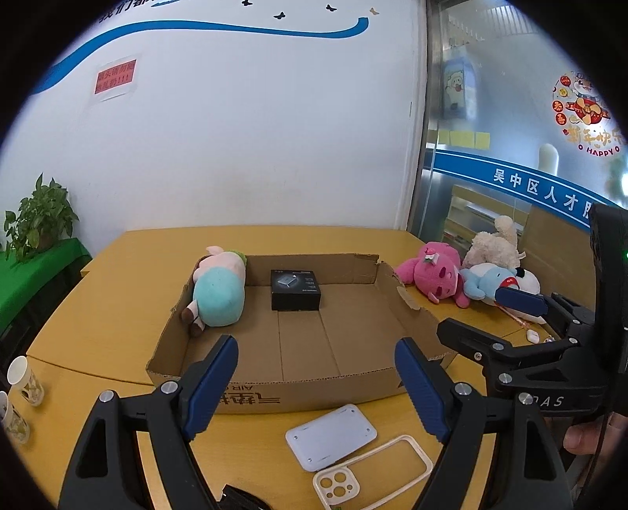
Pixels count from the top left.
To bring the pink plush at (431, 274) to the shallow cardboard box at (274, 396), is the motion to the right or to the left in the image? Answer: Left.
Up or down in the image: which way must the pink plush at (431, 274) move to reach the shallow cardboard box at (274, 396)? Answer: Down.
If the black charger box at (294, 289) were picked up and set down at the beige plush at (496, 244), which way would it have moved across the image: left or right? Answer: Right.
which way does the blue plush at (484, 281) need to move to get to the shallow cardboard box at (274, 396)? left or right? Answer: Left.
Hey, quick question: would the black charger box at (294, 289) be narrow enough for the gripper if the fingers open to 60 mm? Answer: No.
